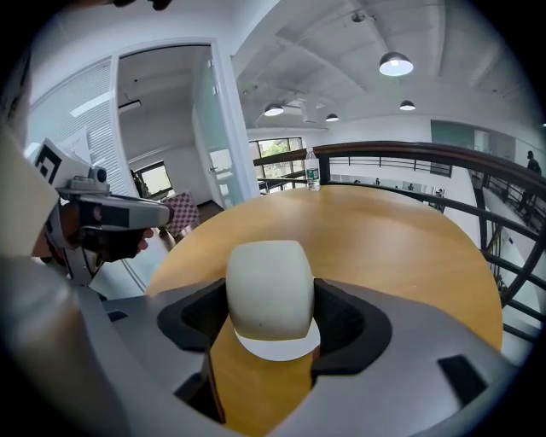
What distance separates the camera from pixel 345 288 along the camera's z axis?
63 millimetres

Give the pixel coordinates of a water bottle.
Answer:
(313, 168)

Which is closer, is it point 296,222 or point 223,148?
point 296,222

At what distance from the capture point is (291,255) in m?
0.081

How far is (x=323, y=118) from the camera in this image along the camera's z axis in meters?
4.880

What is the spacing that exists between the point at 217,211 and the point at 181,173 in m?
1.640

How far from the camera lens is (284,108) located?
3.371m

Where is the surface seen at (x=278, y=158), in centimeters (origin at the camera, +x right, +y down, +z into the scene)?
(5.8, -49.0, 104.5)

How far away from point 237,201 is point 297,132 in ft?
17.795

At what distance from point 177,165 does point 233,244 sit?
4.077 m

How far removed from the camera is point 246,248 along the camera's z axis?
3.43 inches

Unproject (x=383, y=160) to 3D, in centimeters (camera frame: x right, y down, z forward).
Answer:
(462.8, -227.0, 410.4)

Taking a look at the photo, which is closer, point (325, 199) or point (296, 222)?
point (296, 222)

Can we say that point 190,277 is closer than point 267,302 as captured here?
No

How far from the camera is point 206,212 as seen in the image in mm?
3375

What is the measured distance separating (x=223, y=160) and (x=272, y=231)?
1.267 meters

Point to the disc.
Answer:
(279,347)

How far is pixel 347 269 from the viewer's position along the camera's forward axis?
0.216 metres

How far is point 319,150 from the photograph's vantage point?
70.9 cm
